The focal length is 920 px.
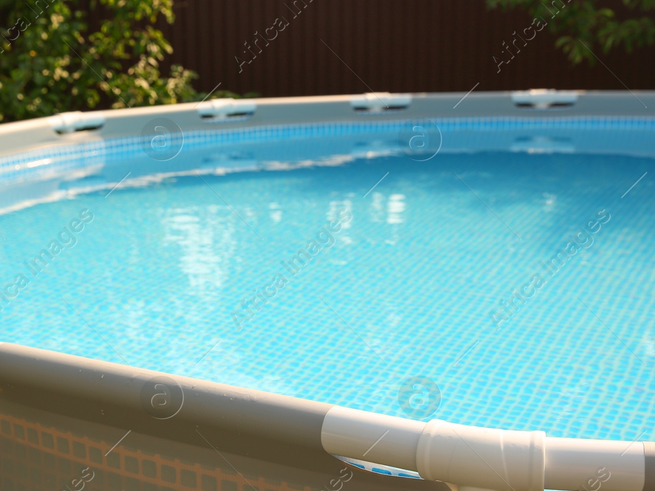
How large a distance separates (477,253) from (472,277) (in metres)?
0.44

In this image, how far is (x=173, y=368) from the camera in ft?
11.6

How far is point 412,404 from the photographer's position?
3335 mm

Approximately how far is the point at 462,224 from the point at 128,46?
4.82m

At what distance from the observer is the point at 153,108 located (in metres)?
7.40

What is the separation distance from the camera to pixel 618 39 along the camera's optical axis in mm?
9988

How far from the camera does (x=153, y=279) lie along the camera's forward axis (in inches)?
180

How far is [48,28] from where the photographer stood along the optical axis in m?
8.12

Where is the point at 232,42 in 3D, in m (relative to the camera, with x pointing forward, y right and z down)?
(10.15, -1.05, -2.24)

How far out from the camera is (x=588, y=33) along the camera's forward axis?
1011cm

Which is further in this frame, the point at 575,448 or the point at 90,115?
the point at 90,115

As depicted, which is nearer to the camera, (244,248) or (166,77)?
(244,248)

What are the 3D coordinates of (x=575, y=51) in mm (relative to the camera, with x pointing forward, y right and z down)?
(9926, 2633, -2058)

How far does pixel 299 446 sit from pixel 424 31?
9892mm

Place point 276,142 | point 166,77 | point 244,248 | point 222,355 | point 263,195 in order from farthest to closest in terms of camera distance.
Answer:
point 166,77, point 276,142, point 263,195, point 244,248, point 222,355

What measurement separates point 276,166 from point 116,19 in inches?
94.5

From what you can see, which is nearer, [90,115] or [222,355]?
[222,355]

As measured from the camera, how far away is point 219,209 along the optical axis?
19.8 ft

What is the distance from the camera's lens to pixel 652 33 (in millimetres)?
10100

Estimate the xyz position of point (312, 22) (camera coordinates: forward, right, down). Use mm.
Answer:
(10459, -179, -2530)

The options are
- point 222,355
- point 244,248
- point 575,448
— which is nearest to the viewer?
point 575,448

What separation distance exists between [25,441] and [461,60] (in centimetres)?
980

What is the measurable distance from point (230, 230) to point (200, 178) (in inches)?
58.1
